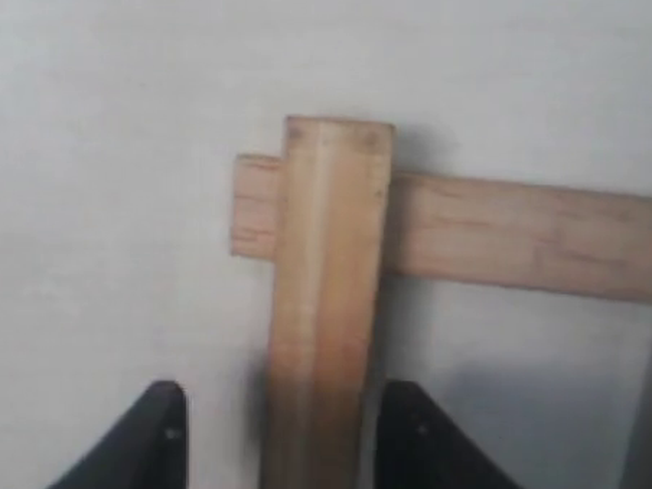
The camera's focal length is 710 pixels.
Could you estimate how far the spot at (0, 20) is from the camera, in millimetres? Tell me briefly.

125 mm or so.

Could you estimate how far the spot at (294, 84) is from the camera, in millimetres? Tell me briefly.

Somewhere near 128 mm.

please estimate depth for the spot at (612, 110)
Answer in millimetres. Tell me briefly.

Roughly 129 mm.

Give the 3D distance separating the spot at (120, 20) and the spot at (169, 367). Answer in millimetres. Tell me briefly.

~66 mm

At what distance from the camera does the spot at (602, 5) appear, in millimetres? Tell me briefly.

Approximately 125 mm.

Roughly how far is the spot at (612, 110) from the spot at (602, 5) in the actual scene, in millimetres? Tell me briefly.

It's about 18 mm.

